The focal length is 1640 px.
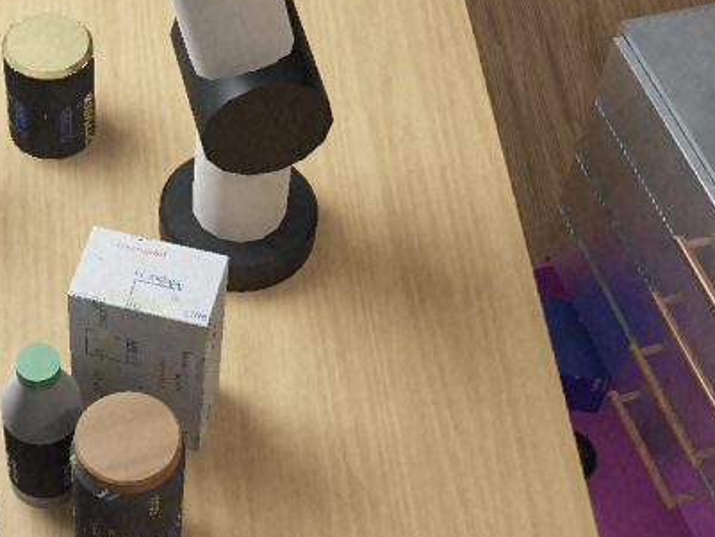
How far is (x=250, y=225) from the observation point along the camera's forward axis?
4.248 ft

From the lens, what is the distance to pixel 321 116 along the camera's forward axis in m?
1.184

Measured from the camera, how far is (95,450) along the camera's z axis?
3.482 feet

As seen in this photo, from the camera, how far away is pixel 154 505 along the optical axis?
3.537 feet

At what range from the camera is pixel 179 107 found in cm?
143.3

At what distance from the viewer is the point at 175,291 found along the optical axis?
1113 millimetres
